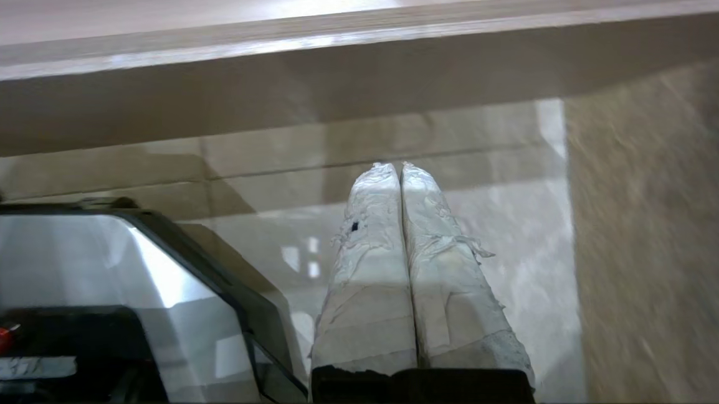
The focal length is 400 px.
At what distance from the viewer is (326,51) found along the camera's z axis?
0.600ft

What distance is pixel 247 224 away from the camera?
619mm

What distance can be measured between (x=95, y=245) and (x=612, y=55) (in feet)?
1.503

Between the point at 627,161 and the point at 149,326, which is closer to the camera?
the point at 149,326

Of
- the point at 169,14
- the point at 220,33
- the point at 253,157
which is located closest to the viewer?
the point at 220,33

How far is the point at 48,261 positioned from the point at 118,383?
142 millimetres

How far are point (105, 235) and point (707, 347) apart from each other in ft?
2.082

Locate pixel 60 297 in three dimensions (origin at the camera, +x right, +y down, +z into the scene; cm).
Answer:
(-28.7, 9.1, 38.3)

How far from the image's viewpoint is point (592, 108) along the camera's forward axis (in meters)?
0.570

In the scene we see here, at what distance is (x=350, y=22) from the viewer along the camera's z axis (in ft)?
0.600

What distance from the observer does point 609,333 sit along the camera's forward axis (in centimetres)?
60.2

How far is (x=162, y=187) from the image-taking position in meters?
0.603

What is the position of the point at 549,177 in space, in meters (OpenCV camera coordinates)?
(0.308, -0.039, 0.644)

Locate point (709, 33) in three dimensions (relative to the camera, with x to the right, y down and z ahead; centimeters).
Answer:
(19.5, -9.4, 22.0)

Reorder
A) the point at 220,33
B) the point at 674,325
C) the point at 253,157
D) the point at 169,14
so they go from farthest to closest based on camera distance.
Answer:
the point at 253,157, the point at 674,325, the point at 169,14, the point at 220,33

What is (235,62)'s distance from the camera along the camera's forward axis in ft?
0.607

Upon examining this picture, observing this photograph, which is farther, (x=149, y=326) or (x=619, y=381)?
(x=619, y=381)

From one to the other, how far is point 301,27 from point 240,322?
1.155 ft

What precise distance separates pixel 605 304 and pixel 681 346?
0.457ft

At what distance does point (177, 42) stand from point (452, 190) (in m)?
0.515

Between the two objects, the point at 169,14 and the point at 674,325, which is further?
the point at 674,325

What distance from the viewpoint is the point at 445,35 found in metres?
0.181

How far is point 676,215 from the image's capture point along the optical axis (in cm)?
44.3
